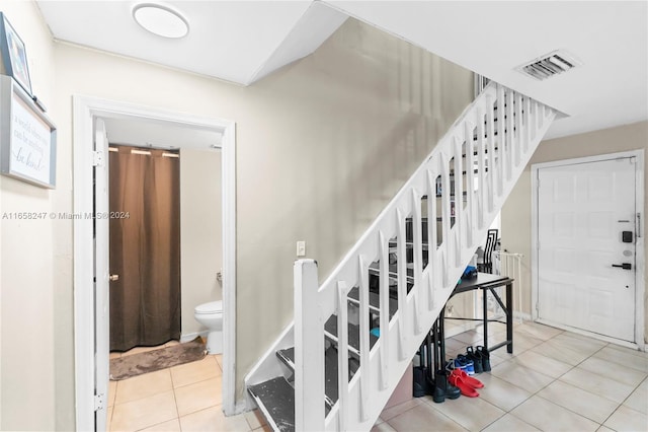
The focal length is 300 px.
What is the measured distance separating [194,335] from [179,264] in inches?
33.3

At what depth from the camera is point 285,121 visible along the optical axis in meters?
2.27

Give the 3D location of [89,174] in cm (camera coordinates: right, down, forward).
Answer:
(-130, -23, 165)

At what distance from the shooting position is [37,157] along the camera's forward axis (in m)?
1.25

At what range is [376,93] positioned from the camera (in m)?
2.75

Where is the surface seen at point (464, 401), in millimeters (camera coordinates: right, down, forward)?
(1065, 1403, 2266)

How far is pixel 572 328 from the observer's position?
3553mm

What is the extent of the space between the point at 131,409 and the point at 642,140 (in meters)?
5.21

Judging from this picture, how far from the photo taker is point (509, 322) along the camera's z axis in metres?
3.02

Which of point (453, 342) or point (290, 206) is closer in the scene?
point (290, 206)

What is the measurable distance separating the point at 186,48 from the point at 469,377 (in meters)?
3.11

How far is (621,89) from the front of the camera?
2307 millimetres

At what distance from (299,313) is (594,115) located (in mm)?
3430

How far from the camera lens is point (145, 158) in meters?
3.27

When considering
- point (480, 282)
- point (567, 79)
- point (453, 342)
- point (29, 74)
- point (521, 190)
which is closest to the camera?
point (29, 74)

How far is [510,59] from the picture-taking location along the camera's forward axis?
6.04 feet

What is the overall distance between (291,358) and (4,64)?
203cm

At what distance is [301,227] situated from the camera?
7.65 feet

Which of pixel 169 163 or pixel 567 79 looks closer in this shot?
pixel 567 79

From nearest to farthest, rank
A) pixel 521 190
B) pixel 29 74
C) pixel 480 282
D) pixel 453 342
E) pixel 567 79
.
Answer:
1. pixel 29 74
2. pixel 567 79
3. pixel 480 282
4. pixel 453 342
5. pixel 521 190

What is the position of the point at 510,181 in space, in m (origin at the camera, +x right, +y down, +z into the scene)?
(1.50, -0.28, 2.40)

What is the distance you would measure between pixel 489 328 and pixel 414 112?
274cm

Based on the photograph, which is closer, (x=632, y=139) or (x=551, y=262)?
(x=632, y=139)
